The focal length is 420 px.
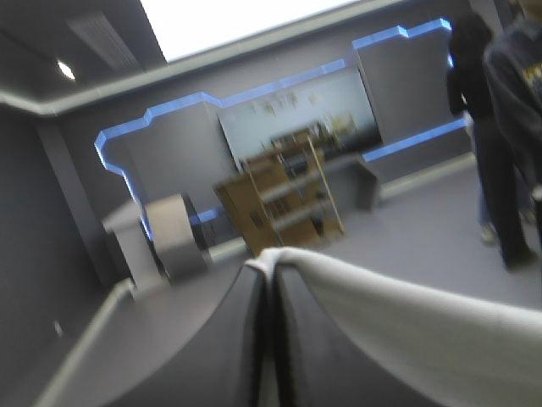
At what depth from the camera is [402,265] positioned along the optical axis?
2830 mm

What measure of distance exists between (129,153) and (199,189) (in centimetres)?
86.0

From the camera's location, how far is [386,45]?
15.629 feet

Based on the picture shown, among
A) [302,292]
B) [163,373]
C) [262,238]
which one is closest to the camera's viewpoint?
[163,373]

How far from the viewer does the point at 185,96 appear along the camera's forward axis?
4.652m

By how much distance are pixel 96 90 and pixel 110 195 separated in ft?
3.796

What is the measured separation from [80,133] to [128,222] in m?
1.202

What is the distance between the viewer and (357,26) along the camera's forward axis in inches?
187.78

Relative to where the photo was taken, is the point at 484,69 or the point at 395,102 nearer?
the point at 484,69

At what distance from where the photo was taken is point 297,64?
4.756 m

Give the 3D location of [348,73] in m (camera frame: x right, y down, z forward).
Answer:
(0.920, -1.243, 4.774)

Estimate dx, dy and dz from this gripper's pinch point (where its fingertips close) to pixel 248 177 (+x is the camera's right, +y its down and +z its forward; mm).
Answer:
(-162, -74, 3415)

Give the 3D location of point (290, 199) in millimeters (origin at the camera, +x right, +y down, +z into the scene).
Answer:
(203, 148, 3633)

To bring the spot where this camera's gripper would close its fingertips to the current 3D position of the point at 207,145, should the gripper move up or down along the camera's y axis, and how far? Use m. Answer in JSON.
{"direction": "up", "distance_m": 0.442}

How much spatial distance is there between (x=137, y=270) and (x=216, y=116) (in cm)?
183.0

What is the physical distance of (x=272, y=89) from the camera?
4717 millimetres

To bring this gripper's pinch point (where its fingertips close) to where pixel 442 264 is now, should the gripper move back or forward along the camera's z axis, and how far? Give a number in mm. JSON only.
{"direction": "forward", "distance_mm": 2536}

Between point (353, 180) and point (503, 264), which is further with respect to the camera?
point (353, 180)

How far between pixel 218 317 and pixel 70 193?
5.083 m

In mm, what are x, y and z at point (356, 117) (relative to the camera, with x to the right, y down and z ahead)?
(1018, -743, 4776)

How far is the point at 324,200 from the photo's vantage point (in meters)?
3.656

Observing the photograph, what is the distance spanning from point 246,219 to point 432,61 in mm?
2920

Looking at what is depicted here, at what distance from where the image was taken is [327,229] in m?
3.687

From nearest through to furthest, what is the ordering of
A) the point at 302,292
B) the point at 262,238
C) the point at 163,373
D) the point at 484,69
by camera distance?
the point at 163,373, the point at 302,292, the point at 484,69, the point at 262,238

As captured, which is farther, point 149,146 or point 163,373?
point 149,146

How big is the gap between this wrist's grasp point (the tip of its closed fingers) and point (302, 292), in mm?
25

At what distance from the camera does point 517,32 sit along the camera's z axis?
1333mm
